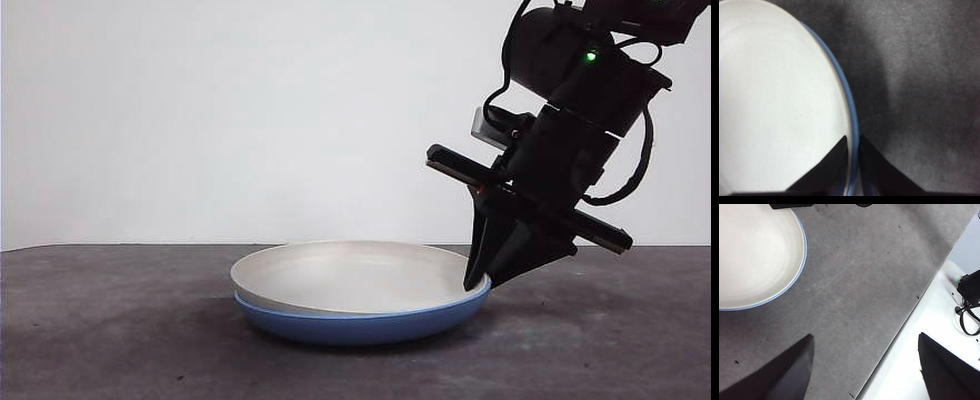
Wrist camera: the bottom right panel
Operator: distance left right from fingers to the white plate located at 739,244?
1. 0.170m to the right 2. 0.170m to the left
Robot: 2.
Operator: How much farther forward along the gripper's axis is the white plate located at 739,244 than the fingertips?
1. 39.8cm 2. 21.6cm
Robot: 2.
